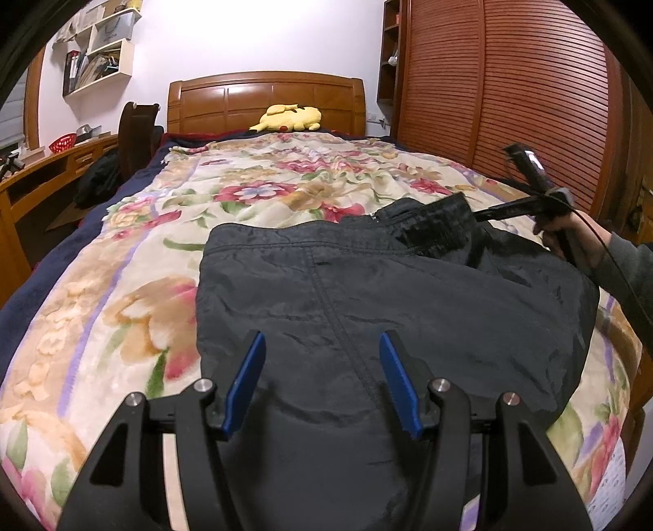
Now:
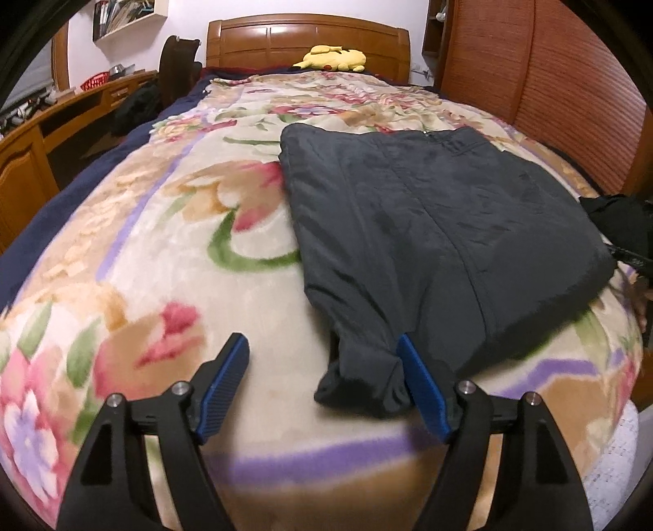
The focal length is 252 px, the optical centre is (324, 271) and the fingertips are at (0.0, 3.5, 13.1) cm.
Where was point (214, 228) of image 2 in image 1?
[148, 375]
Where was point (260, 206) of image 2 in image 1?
[188, 348]
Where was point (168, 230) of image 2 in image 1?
[110, 371]
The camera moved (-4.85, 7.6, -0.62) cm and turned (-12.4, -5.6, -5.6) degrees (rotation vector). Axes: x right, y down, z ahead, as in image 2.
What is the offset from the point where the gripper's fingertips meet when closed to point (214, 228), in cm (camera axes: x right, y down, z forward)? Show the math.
Same point in image 1: (148, 375)
Lens distortion: too large to triangulate
Depth ≈ 20.3 cm
Right of the camera ≈ -9.6 cm
Down from the camera ≈ -3.7 cm
Offset = (right, down, depth) - fingertips = (-9.6, -3.7, 20.3) - (0.0, 3.5, 13.1) = (-9.6, -7.2, 7.2) cm
Between the fingers? no
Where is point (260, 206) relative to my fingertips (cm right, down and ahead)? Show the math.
Same point in image 1: (188, 348)
Lens distortion: too large to triangulate
Depth ≈ 22.7 cm
Right of the camera ≈ -6.1 cm
Down from the camera ≈ -6.1 cm
Offset = (right, down, depth) - fingertips = (-6.1, -6.1, 22.7) - (0.0, 3.5, 13.1) = (-6.1, -9.6, 9.6) cm
Between the fingers? no
